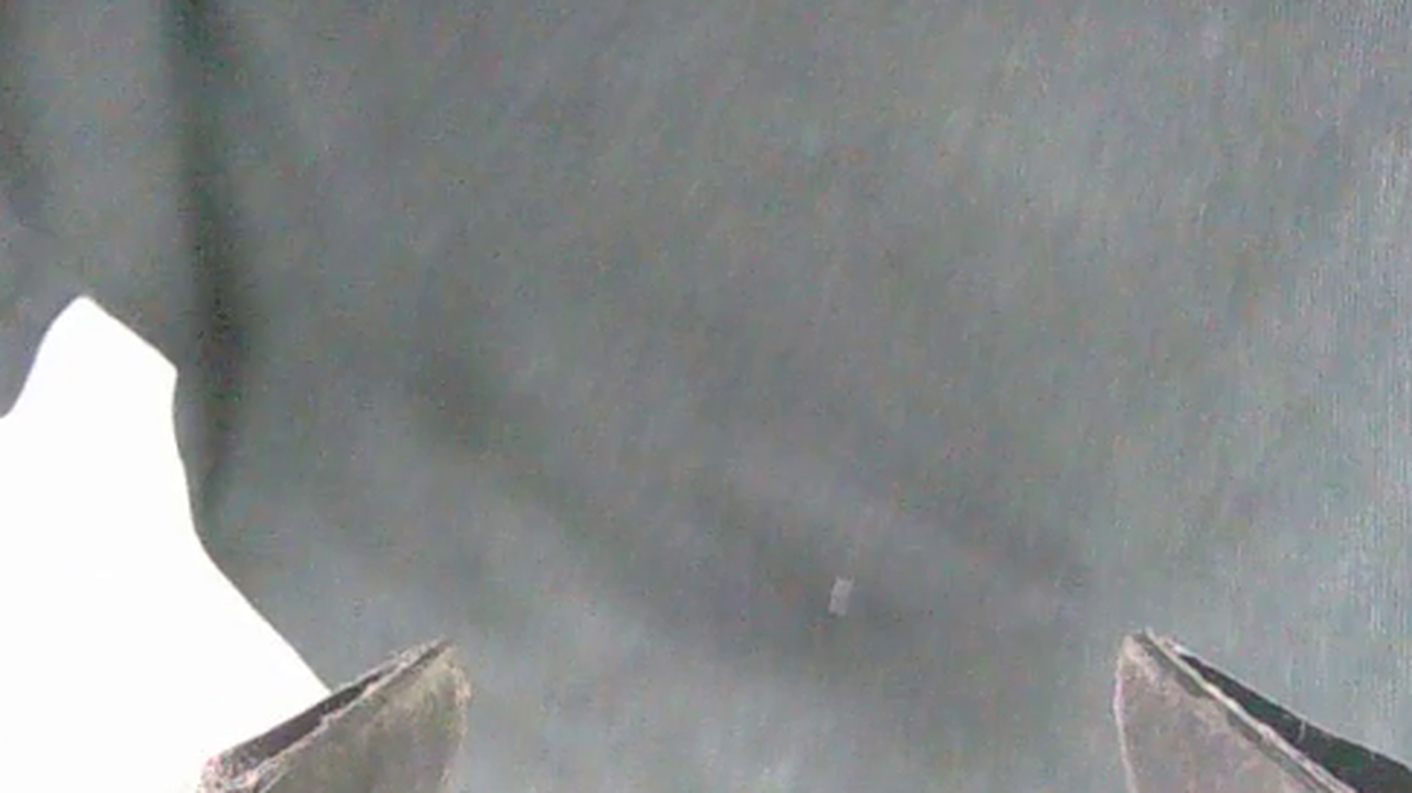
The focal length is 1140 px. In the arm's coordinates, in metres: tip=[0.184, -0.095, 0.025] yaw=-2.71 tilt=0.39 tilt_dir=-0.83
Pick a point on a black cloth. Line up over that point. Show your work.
Black cloth: pixel (777, 283)
Spot straight below the gripper: (802, 587)
Offset right in the picture ≈ -0.003 m
Offset up in the picture ≈ 0.046 m
Picture right, in the arm's axes = (cos(yaw), sin(yaw)) = (cos(-2.71), sin(-2.71)) = (-0.908, -0.418)
Picture up, in the arm's axes = (-sin(yaw), cos(yaw)) = (0.418, -0.908)
Move = offset right * picture right + offset up * picture up = -0.003 * (-0.908, -0.418) + 0.046 * (0.418, -0.908) = (0.022, -0.041) m
Target = tip + move = (0.184, -0.095) + (0.022, -0.041) = (0.206, -0.136) m
Length of the move = sqrt(0.022^2 + (-0.041)^2) = 0.047 m
Lined up before moving (within 0.02 m)? 0.047 >= 0.02, so no
